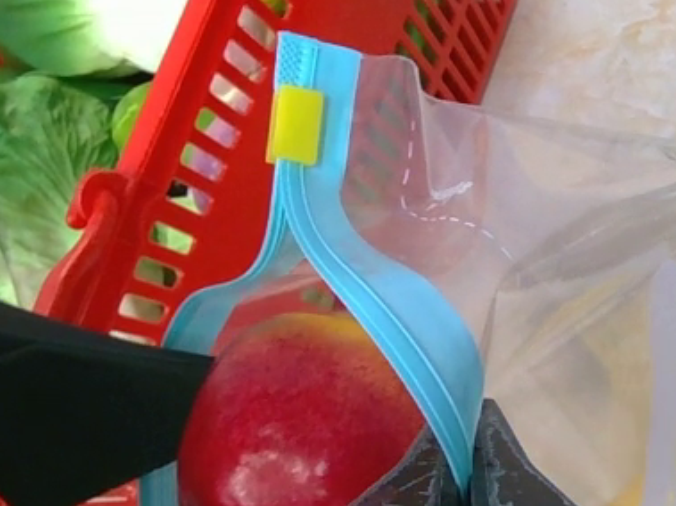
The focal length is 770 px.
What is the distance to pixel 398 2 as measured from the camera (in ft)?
1.365

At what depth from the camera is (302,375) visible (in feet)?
0.543

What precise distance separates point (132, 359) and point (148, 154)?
0.394 ft

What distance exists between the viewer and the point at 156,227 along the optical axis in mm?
349

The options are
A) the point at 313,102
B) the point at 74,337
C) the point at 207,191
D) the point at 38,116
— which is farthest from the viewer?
the point at 38,116

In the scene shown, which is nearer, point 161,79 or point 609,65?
point 161,79

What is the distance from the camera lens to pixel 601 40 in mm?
476

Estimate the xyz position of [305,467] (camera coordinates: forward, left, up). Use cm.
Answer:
(15.5, 0.6, -4.3)

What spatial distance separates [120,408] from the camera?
0.206 meters

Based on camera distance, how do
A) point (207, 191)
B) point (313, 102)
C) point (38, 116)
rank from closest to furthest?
point (313, 102)
point (207, 191)
point (38, 116)

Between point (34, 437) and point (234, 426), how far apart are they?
69 millimetres

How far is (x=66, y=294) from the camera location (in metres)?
0.291

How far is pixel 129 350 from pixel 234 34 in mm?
172

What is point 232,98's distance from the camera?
350 mm

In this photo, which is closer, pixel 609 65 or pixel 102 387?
pixel 102 387

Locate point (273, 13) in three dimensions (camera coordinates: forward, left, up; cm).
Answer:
(34.9, 2.5, 10.2)

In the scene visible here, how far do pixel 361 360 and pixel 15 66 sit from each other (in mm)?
431

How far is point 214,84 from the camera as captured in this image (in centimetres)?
34.2

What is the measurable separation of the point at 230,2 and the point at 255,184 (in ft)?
0.259

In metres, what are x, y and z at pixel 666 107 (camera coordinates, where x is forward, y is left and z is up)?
(0.432, -0.192, 0.086)

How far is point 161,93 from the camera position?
30.8 centimetres

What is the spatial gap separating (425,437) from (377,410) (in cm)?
4.1

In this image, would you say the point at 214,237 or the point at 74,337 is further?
the point at 214,237
